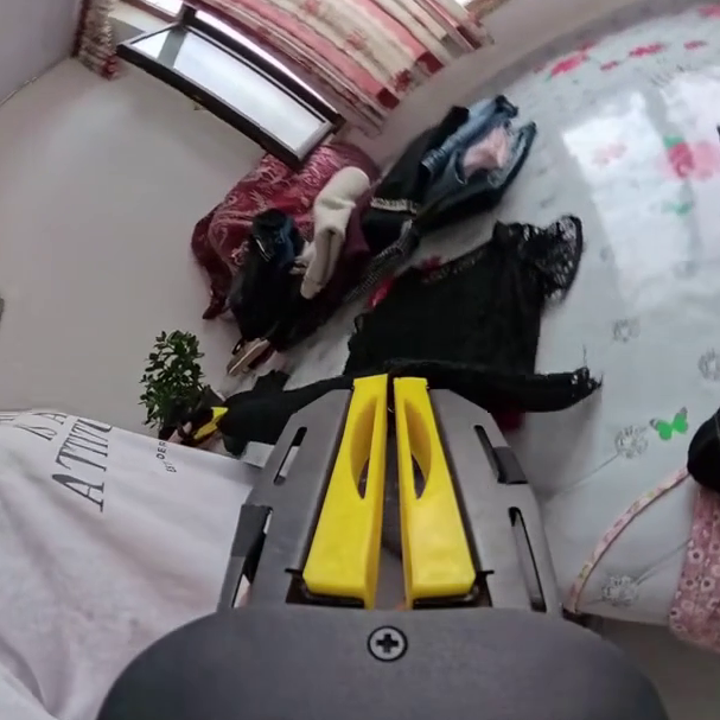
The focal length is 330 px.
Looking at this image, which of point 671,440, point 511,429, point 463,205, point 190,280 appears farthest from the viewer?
point 190,280

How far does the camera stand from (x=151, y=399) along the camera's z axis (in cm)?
128.3

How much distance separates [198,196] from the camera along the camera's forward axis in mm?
1928

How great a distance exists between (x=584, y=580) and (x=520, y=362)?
0.282 m

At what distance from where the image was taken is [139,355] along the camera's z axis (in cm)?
164.9

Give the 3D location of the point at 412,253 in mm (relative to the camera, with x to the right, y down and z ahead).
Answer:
(146, -306, 927)

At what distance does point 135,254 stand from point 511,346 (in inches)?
81.46

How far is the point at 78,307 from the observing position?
1.474 meters

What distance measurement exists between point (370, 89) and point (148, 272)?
1.630 meters

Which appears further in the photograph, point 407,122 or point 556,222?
point 407,122

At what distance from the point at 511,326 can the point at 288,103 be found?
7.654ft

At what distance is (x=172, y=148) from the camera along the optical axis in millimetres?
1832

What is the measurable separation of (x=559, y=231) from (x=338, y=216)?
0.603 meters

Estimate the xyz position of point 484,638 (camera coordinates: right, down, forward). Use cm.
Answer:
(2.0, 4.4, 4.0)

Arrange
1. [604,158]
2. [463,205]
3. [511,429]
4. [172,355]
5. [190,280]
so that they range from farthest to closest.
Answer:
[190,280] > [172,355] > [463,205] > [604,158] > [511,429]

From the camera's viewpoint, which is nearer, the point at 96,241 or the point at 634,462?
the point at 634,462

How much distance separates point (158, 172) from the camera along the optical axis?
1.780 meters

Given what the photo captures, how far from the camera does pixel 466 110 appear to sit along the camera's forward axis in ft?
2.142

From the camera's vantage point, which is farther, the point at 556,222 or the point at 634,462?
the point at 556,222

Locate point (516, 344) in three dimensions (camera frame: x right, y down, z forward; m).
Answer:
(0.221, -0.024, 0.443)

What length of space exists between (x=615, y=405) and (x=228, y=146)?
8.751ft

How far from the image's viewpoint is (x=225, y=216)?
163.0 cm

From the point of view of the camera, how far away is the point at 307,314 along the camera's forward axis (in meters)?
1.159
